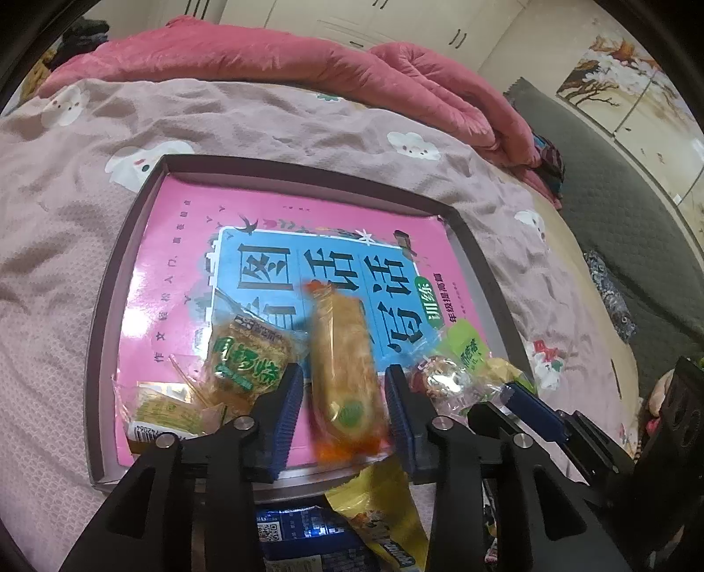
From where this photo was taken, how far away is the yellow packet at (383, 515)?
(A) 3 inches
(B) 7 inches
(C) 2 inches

(A)

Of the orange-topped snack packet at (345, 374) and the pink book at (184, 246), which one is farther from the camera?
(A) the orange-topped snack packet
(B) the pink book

(B)

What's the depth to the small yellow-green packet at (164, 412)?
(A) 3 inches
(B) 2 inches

(A)

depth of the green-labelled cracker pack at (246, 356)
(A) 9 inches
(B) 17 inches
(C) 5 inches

(C)

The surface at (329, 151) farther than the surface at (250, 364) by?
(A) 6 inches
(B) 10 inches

(A)

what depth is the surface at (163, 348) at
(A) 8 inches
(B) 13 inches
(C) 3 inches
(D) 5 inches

(D)

